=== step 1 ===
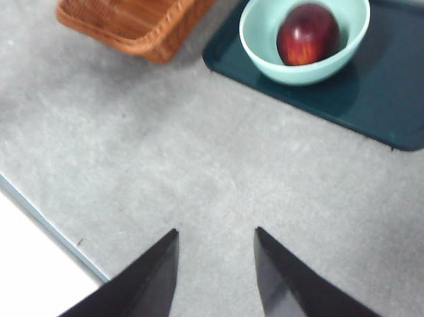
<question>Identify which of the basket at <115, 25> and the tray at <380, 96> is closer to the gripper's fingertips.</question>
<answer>the tray</answer>
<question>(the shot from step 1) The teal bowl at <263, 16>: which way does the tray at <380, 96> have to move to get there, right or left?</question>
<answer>left</answer>
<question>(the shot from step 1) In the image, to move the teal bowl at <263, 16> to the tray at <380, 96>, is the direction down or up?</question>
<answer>down</answer>
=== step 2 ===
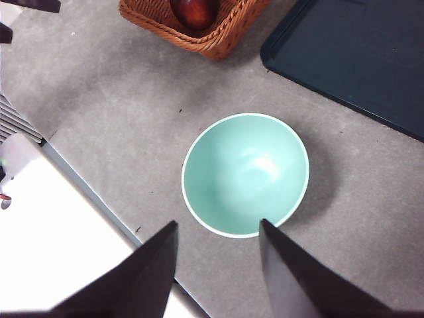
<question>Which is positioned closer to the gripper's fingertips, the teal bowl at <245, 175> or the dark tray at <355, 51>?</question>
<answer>the teal bowl</answer>
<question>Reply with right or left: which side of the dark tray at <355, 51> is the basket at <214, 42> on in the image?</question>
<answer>left</answer>
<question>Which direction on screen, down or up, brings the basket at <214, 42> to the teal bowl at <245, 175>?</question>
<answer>down</answer>
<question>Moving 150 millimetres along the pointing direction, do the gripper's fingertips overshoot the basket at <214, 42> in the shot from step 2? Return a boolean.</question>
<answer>false</answer>
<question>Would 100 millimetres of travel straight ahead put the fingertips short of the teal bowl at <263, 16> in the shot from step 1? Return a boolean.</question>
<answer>true</answer>
